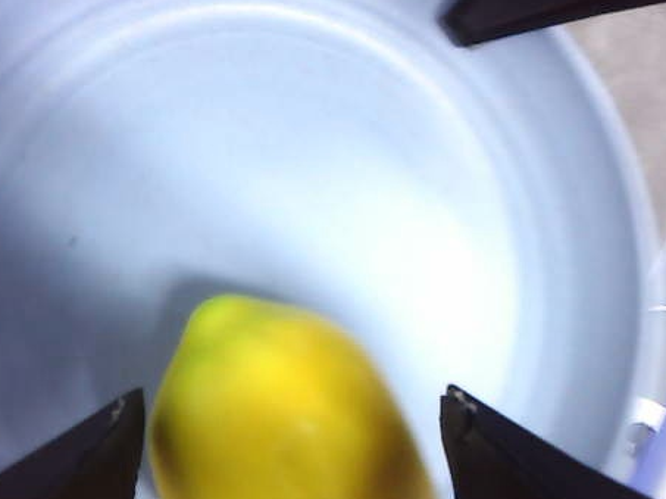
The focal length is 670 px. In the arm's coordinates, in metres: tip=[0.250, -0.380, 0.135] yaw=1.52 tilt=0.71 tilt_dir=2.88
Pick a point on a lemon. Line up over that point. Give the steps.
Lemon: pixel (291, 486)
Spot straight below the gripper: (291, 412)
Gap right in the picture ≈ 0.001 m
Gap up in the picture ≈ -0.014 m
Picture right, in the arm's axes = (cos(yaw), sin(yaw)) = (cos(1.52), sin(1.52)) = (0.051, 0.999)
Picture up, in the arm's axes = (-sin(yaw), cos(yaw)) = (-0.999, 0.051)
Move = gap right × picture right + gap up × picture up = 0.001 × (0.051, 0.999) + (-0.014) × (-0.999, 0.051) = (0.014, 0.000) m
Target = tip + move = (0.250, -0.380) + (0.014, 0.000) = (0.264, -0.380) m
Distance to move = √(0.014² + 0.000²) = 0.014 m
Lined up before the move (within 0.02 m)? 0.014 < 0.02, so yes
